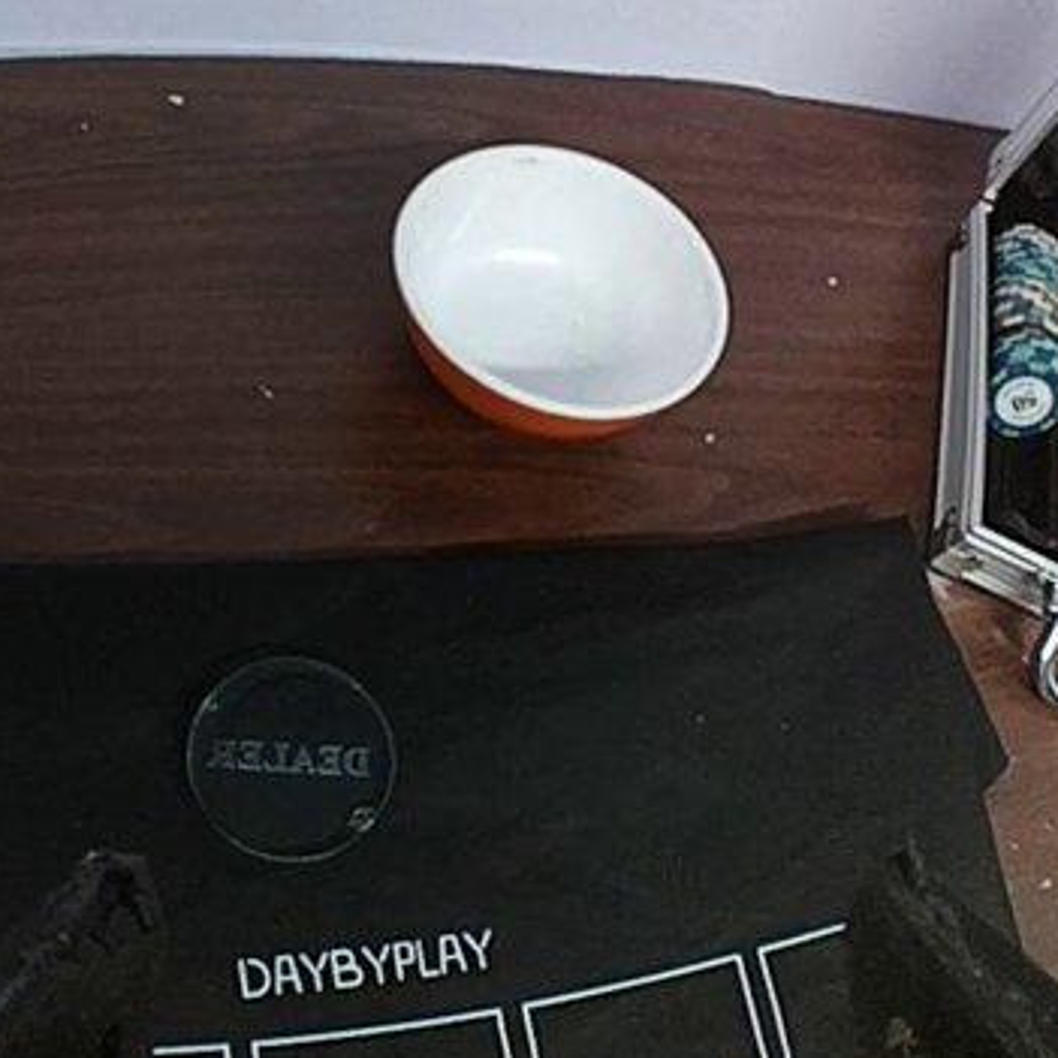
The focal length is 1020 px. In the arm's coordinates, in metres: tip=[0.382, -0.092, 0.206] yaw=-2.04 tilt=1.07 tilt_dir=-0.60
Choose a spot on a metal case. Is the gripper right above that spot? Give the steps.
Metal case: pixel (972, 547)
Spot straight below the gripper: (344, 989)
Offset right in the picture ≈ 0.222 m
Offset up in the picture ≈ 0.153 m
Picture right, in the arm's axes = (cos(yaw), sin(yaw)) = (cos(-2.04), sin(-2.04)) = (-0.452, -0.892)
Picture up, in the arm's axes = (-sin(yaw), cos(yaw)) = (0.892, -0.452)
Move = offset right × picture right + offset up × picture up = 0.222 × (-0.452, -0.892) + 0.153 × (0.892, -0.452) = (0.036, -0.267) m
Goal = tip + move = (0.382, -0.092) + (0.036, -0.267) = (0.418, -0.359) m
Distance to move = √(0.036² + (-0.267)²) = 0.269 m
Lined up (within 0.02 m)? 0.269 ≥ 0.02, so no
